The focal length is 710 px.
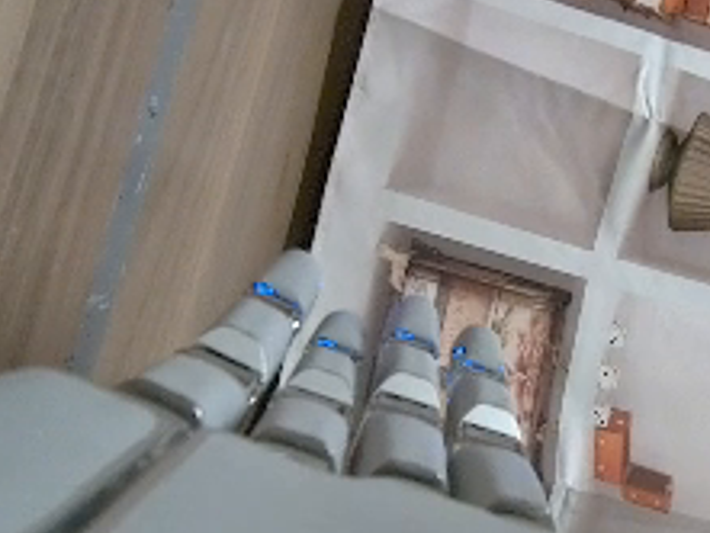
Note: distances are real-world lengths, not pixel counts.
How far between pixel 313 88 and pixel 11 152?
0.906 ft

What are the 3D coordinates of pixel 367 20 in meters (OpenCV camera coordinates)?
(0.014, -0.150, 0.496)

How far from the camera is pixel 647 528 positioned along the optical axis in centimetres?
42.1

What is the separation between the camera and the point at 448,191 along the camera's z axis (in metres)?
0.473

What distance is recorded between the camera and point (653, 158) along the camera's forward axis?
17.79 inches

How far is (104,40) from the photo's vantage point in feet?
0.757

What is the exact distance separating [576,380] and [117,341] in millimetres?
286

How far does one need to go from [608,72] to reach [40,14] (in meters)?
0.358

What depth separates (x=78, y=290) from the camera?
25.2 centimetres

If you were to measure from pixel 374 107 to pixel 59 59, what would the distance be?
28.1 centimetres

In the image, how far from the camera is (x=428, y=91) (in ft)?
1.550

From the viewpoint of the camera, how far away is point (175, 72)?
277 mm

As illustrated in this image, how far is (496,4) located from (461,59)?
0.043 metres

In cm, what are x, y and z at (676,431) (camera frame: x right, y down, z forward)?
(21.6, 10.4, 44.1)

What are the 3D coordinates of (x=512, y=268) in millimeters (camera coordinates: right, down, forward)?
(107, 1, 470)

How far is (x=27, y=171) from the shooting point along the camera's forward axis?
0.212 m

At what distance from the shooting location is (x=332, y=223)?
0.474 metres
